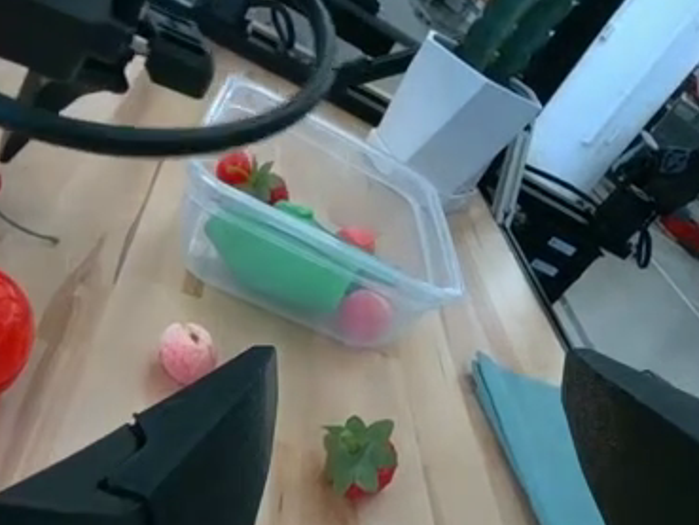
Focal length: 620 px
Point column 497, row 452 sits 37.8 centimetres from the camera.
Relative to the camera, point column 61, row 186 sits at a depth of 35.3 centimetres.
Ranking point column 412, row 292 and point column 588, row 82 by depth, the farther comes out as point column 588, row 82.
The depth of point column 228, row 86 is 41.4 centimetres.
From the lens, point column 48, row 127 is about 15.3 centimetres away.
